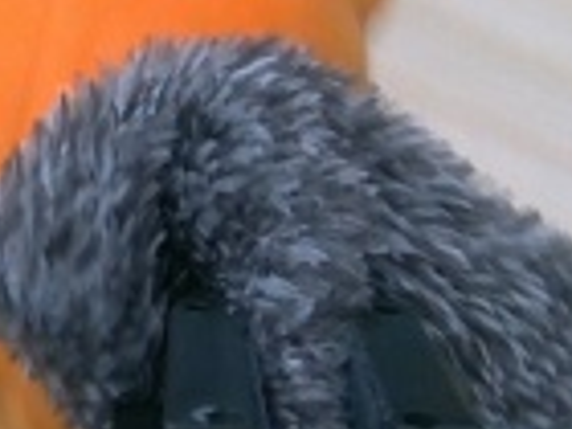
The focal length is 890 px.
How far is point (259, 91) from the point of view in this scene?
0.117 m

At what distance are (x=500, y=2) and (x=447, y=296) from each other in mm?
200

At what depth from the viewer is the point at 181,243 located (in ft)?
0.349

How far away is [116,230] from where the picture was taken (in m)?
0.102

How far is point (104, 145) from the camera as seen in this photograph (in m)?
0.107

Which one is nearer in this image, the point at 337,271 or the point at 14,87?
the point at 337,271

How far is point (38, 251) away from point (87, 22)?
0.130ft

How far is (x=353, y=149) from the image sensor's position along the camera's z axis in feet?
0.384

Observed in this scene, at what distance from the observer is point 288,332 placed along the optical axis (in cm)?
9.3

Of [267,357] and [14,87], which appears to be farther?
[14,87]

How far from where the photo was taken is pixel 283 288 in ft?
0.316

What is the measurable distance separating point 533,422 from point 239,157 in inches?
1.81

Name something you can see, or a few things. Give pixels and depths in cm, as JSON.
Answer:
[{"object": "grey fuzzy sock", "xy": [312, 210], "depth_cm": 10.7}]

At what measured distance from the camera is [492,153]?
23.8 cm

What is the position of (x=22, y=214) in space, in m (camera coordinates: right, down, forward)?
(-0.031, 0.000, 0.102)

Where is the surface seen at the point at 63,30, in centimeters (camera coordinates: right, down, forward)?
(-3.2, -2.6, 12.5)

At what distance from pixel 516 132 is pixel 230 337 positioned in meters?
0.171
